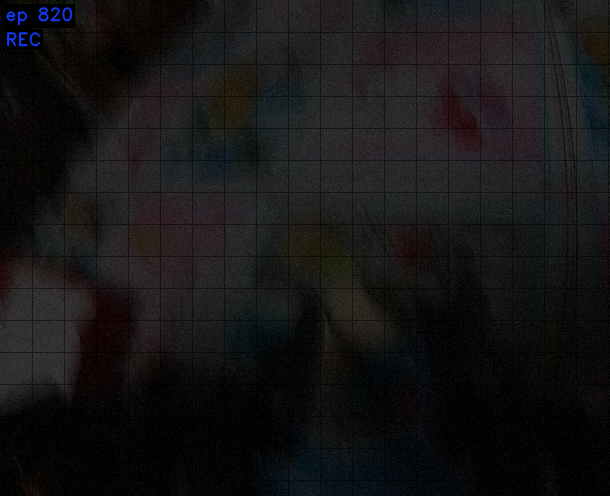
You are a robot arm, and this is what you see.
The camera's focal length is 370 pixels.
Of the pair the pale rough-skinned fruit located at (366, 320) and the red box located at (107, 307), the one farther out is the red box.
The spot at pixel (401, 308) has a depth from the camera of 13.0 centimeters.
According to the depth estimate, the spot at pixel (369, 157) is 17.5 centimeters from the camera.
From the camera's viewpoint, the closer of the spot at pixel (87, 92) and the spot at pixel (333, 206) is the spot at pixel (333, 206).
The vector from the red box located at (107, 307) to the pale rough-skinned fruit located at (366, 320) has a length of 15.5 centimeters.
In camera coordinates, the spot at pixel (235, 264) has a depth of 18.5 centimeters.
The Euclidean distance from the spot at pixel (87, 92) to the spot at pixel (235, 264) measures 217.2 centimeters.
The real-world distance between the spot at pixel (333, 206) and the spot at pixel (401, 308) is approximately 6.2 centimeters.
